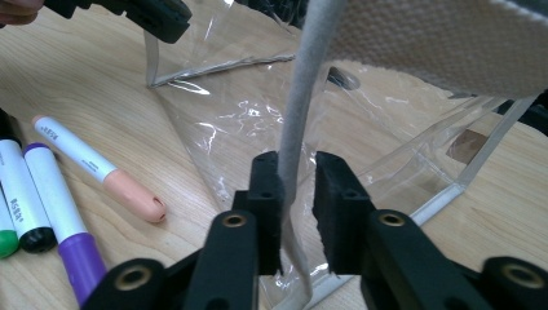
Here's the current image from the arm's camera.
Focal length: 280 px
quick q: the point at [70, 115] farther from cam than the point at [31, 264]?
Yes.
How far off is the point at [455, 212] from the point at [54, 79] (inches)? Reply in plain English.
I'd say 14.8in.
Checking: how far is the point at [100, 145] from my camera right now (inches)? Reply in plain English.
That's 8.6in.
Who's farther from the camera here, the point at [455, 212] or the point at [344, 75]? Reply in plain English.
The point at [344, 75], by depth.
Camera-to-point at [54, 79] range (inches)? Reply in plain English.
It's about 10.3in away.
Tell me the distance between the camera and the point at [82, 191]. (in inches) Reply in plain English.
Somewhere near 7.5in.
